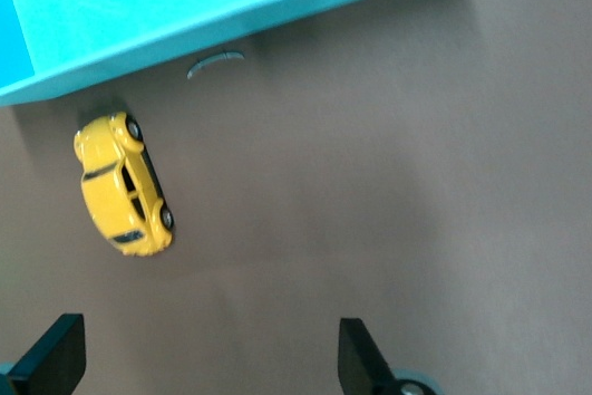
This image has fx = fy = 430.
**To bring the yellow beetle car to the turquoise bin at pixel column 11, row 5, is the motion to the right or to the left in the image?**
Left

**In the image, is the turquoise bin at pixel column 11, row 5 down or up with respect to the yellow beetle car?**
Up

